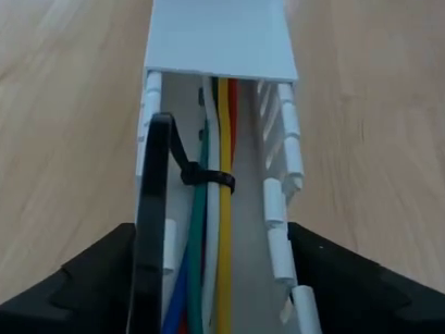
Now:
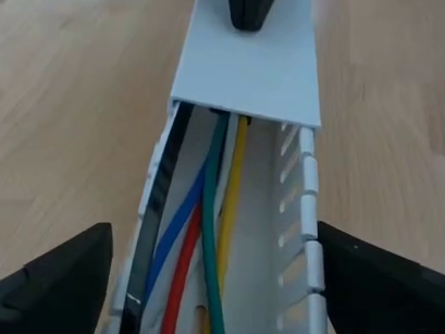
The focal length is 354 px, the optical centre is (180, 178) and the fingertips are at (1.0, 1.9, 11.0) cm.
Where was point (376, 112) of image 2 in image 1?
[380, 155]
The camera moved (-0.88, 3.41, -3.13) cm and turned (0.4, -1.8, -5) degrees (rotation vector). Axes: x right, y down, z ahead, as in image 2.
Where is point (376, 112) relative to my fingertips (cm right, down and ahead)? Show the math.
Same point in image 1: (380, 155)
Lens distortion: small
Without the rotation = (380, 155) rotated by (-0.4, 1.8, 5) degrees = (396, 175)
Shift in y = 175 − 112 = 63 px
Pixels from centre = 175 − 178 = -3 px
Depth = (focal length × move down − pixels from centre × move ahead) ÷ shift = (354 × 3.41 − (-3) × (-3.13)) ÷ 63 = (1207.14 − 9.39) ÷ 63 = 1197.75 ÷ 63 = 19.0 cm
Right of the camera = (x − centre x) × depth ÷ focal length = (376 − 180) × 19.0 ÷ 354 = 10.5 cm
Down from the camera = (y − centre y) × depth ÷ focal length = (112 − 178) × 19.0 ÷ 354 = -3.5 cm
Offset = (right, down, depth) − fingertips = (10.5, -3.5, 19.0) − (1.0, 1.9, 11.0) = (9.5, -5.4, 8.0) cm
Between the fingers? no
